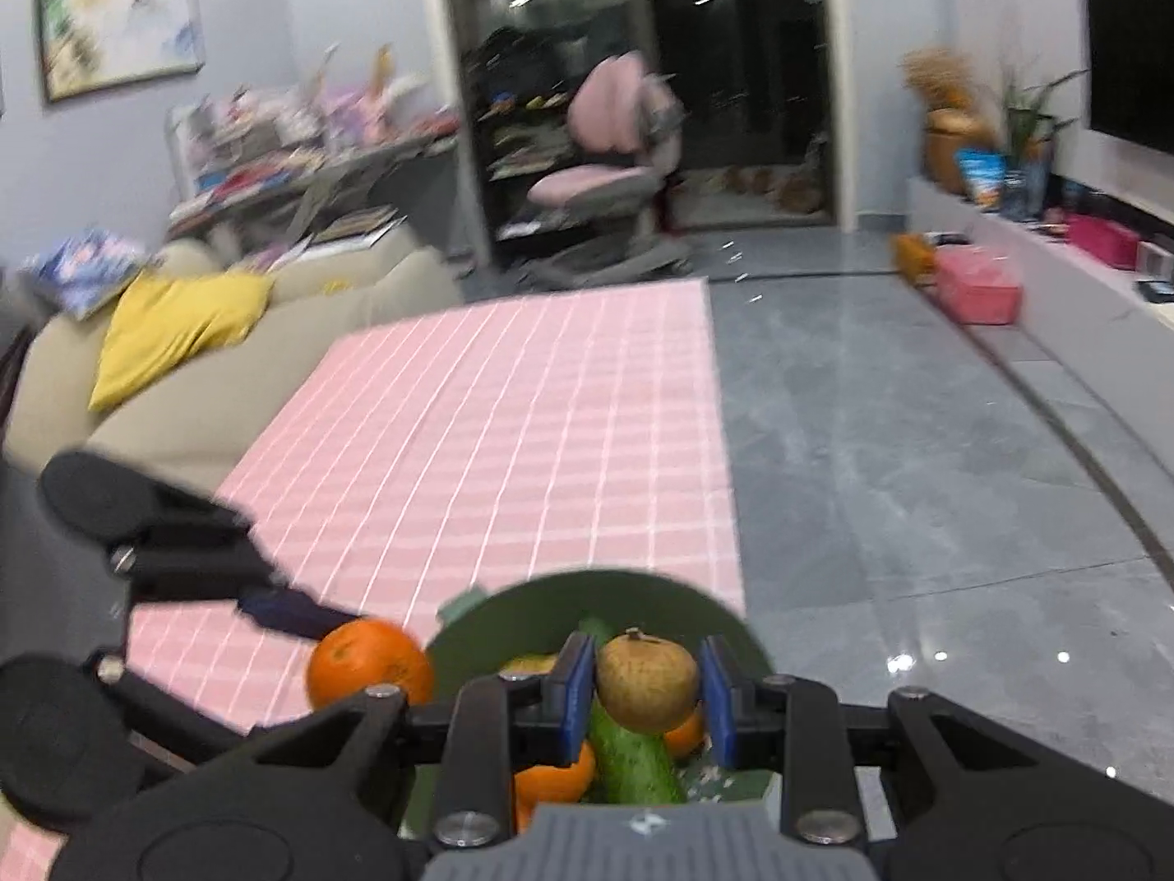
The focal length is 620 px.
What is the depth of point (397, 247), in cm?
146.9
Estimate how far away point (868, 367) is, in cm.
154.3
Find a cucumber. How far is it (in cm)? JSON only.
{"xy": [637, 772], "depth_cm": 26.8}
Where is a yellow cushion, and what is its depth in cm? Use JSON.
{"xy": [166, 320], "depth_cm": 106.0}
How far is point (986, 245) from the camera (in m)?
1.784
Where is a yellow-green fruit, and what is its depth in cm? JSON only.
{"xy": [646, 679], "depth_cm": 13.8}
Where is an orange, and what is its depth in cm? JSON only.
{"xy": [362, 654], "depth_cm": 18.3}
